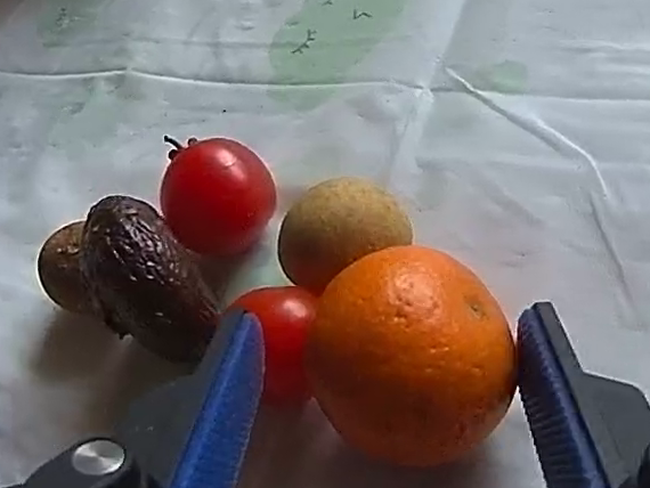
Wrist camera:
- is the orange over 6 centimeters wide
[1] Yes [2] No
- 2
- Looking at this photo, what's the depth of the orange?
[1] 10.6 centimeters [2] 21.2 centimeters
- 1
- What's the camera depth reading for the dark fruit at 145,284?
[1] 13.5 centimeters [2] 6.3 centimeters
- 1
